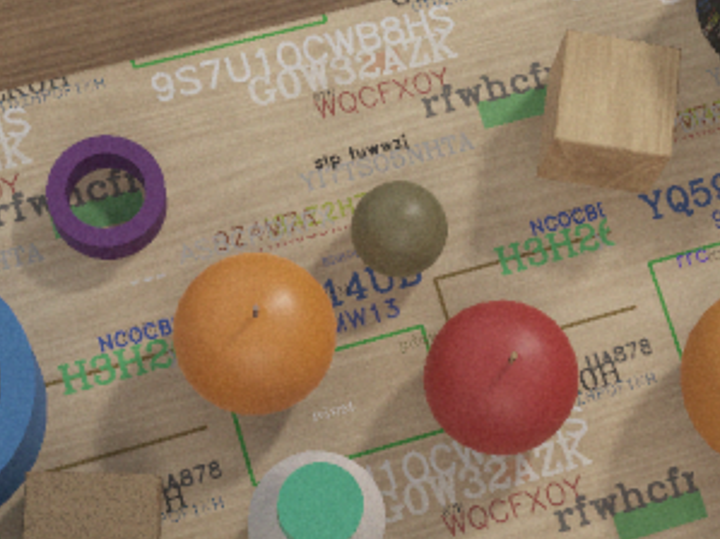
Question: What's the distance from my viewpoint to the spot at pixel <617, 174>? Reply in plain English.
Answer: Somewhere near 79.3 cm.

Question: Can you measure the spot at pixel <636, 51> to the spot at pixel <244, 25>? Reply in plain English.
Answer: Around 94.3 cm.

Question: distance from camera to the spot at pixel <244, 25>? Reply in plain English.
Answer: Approximately 168.7 cm.

Question: From where this photo was taken, how far away is the spot at pixel <246, 458>? Reply in plain English.
Answer: Roughly 77.0 cm.

Question: Could you figure out which of the spot at pixel <636, 51> and the spot at pixel <343, 472> is farther away? Reply in plain English.
Answer: The spot at pixel <636, 51> sits farther back.

